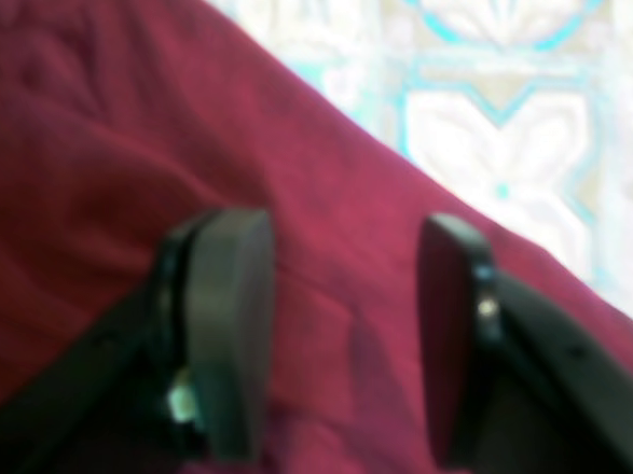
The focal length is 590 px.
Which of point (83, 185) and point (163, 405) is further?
point (83, 185)

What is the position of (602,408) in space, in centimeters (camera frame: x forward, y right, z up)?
(6.6, 3.3, -2.0)

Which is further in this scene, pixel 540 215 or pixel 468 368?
pixel 540 215

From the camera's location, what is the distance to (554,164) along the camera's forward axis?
0.20m

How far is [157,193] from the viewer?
0.16 meters

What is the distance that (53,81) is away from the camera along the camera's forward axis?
6.84 inches

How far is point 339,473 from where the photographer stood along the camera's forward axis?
0.17m

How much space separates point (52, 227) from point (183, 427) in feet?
0.30

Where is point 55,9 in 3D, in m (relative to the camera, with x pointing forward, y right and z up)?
(0.176, -0.074, 0.064)

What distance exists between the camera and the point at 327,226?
184 millimetres

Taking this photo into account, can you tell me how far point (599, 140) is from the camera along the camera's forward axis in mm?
208

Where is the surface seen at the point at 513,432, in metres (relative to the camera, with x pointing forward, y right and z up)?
(0.081, 0.028, -0.028)

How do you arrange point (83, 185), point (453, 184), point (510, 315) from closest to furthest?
point (510, 315) < point (83, 185) < point (453, 184)

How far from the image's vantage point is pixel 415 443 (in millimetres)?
177

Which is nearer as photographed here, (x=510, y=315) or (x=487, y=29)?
(x=510, y=315)

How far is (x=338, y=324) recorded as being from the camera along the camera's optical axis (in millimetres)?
179

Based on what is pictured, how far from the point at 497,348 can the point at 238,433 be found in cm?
4.4

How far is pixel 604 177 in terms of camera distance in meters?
0.21

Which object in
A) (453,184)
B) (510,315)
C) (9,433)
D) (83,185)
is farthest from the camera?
(453,184)

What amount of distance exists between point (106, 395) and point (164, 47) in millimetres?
133

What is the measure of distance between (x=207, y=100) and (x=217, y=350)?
0.11 m

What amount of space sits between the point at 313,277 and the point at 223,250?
0.09m

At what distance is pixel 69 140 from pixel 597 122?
0.17 meters
